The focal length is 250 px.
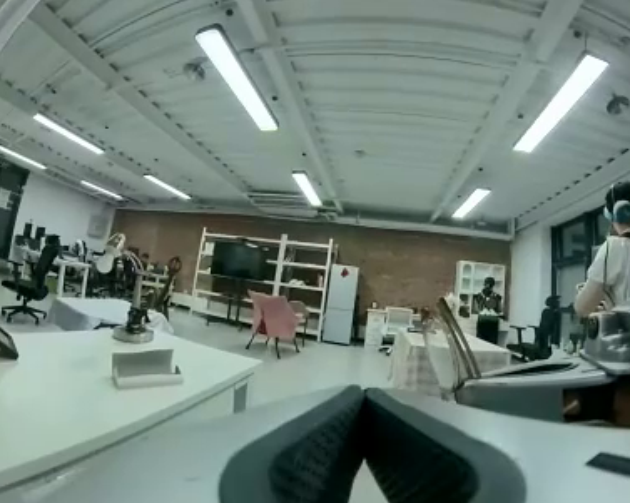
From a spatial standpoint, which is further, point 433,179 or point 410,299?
point 410,299

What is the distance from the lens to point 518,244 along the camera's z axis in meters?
4.057

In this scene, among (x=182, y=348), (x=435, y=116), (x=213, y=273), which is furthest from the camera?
(x=213, y=273)

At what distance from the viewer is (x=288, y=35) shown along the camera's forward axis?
167.1 centimetres

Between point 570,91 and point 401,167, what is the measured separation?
2424 millimetres

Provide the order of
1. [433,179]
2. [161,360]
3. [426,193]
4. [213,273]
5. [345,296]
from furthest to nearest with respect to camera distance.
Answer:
[213,273] > [345,296] > [426,193] > [433,179] > [161,360]

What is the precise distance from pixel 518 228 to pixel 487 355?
433.1cm

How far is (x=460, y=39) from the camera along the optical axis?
51.89 inches

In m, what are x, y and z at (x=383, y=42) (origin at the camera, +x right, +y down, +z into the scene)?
(0.410, -1.433, 1.394)

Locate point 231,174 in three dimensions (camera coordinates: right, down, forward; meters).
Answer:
(-1.576, -1.425, 4.616)

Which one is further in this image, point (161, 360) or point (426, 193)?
point (426, 193)

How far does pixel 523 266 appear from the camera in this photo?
3848 millimetres

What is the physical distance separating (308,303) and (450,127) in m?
3.805

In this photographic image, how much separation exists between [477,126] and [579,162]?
1583mm

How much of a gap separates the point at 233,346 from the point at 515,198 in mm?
5113

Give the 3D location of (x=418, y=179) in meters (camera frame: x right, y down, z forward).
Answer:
(1.580, -1.138, 3.616)

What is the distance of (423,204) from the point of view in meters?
4.533

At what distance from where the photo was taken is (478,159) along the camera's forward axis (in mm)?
2461

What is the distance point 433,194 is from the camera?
402.0cm

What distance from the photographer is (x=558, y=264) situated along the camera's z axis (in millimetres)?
3217

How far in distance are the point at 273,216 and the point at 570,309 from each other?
594.6 cm

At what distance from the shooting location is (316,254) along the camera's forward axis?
199.04 inches

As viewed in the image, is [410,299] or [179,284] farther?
[179,284]
